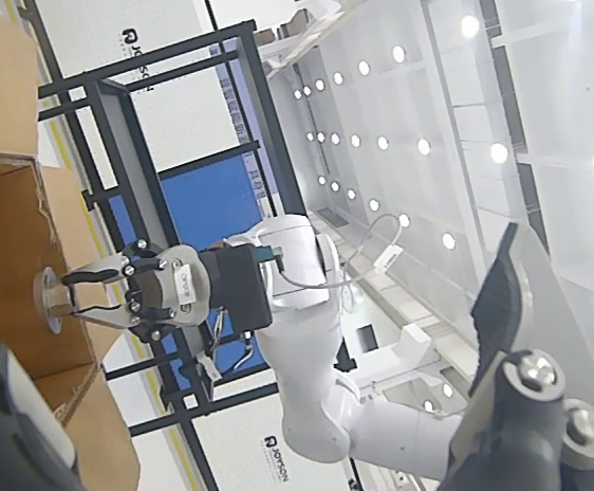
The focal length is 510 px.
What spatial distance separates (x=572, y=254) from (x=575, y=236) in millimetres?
214

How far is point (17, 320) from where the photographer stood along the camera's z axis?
0.508m

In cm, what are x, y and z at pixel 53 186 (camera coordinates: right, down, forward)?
(-27.0, -6.4, 53.9)

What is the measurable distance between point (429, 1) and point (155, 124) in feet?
13.254

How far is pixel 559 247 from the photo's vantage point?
5562 millimetres

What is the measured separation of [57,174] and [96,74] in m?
0.483

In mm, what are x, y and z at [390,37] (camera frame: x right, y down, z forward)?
(1186, -2623, 6313)

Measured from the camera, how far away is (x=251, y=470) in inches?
136.59

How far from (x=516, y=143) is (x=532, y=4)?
1.433 m

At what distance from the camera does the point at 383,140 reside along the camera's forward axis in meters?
6.983

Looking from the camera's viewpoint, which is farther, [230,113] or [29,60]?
[230,113]

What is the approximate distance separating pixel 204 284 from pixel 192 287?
0.011m

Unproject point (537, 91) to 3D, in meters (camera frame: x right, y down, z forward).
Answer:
(2.440, -1.559, 5.168)

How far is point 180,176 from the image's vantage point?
125.73 inches

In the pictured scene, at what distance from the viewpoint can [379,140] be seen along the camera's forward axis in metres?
7.005

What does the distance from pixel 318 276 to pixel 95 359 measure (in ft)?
0.833

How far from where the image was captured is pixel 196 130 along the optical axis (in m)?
3.191

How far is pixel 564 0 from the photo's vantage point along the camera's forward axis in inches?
183.39

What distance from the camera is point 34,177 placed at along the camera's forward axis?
50.0 centimetres
